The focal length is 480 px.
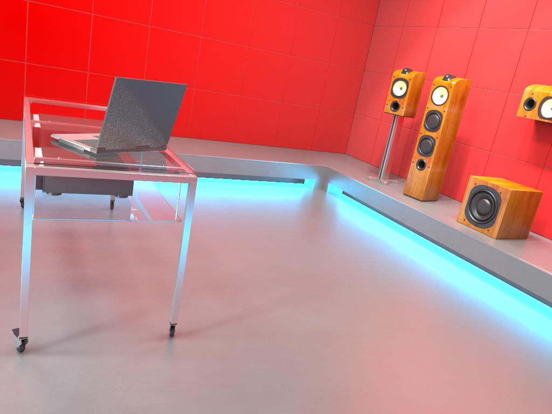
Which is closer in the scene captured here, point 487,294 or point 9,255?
point 9,255

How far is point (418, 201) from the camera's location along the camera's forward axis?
13.2 feet

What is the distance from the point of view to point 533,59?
3.76 meters

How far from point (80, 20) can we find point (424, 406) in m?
4.03

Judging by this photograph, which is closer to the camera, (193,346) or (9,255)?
(193,346)

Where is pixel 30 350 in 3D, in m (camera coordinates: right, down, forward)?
(-0.86, 0.51, 1.69)

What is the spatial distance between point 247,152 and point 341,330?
284 cm

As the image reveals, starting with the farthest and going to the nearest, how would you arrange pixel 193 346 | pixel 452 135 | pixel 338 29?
pixel 338 29
pixel 452 135
pixel 193 346

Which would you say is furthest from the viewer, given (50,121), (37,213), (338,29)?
(338,29)

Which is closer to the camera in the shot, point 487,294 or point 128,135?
point 128,135

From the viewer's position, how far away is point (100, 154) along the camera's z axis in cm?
172

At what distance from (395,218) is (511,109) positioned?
1.30 metres

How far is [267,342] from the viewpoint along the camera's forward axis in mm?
2012

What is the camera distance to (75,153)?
1660mm

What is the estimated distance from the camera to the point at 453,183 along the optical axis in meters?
4.41

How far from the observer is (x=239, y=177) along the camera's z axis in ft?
15.3

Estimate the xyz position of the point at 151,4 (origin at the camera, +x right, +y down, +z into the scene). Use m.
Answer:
(-1.14, -1.84, 4.35)

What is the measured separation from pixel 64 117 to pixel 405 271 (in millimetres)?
2191

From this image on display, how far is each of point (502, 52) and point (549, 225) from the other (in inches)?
59.0

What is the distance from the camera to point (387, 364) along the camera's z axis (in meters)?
2.02

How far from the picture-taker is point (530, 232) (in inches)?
146

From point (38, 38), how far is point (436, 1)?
3.67 meters

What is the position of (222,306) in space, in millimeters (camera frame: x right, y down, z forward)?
(-248, 466, 2229)
